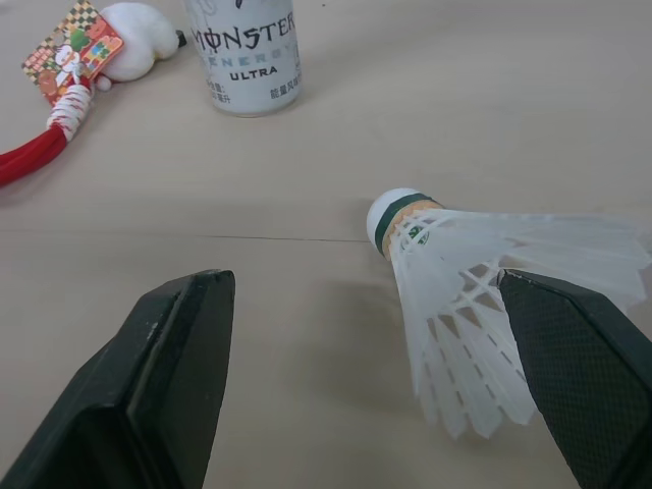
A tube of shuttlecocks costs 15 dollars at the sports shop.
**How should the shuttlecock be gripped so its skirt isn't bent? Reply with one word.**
Gently

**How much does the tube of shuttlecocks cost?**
The tube costs 15 dollars.

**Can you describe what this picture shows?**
Two dark gripper fingers reach over a pale beige surface holding a white shuttlecock, a drink can and a red and white decoration with a small white figure.

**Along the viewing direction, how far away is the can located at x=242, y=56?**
0.202 m.

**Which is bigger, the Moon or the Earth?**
The Earth is bigger than the Moon.

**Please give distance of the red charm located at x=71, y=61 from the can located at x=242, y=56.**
0.136 m.

